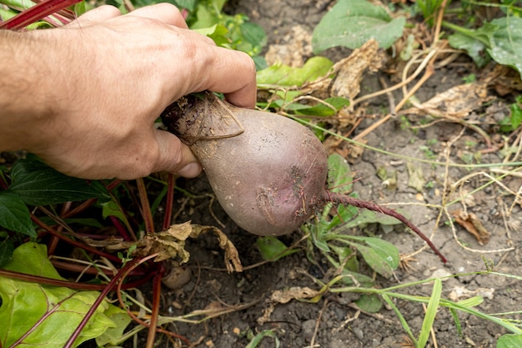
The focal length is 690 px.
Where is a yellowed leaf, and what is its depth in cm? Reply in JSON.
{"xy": [454, 102], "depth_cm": 50.6}
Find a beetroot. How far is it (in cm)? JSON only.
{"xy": [259, 164], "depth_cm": 39.2}
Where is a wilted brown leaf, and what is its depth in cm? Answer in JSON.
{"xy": [174, 244], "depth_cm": 40.6}
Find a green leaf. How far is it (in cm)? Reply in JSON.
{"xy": [50, 184], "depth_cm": 39.1}
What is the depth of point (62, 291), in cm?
40.9
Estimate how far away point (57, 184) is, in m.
0.392
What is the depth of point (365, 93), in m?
0.522
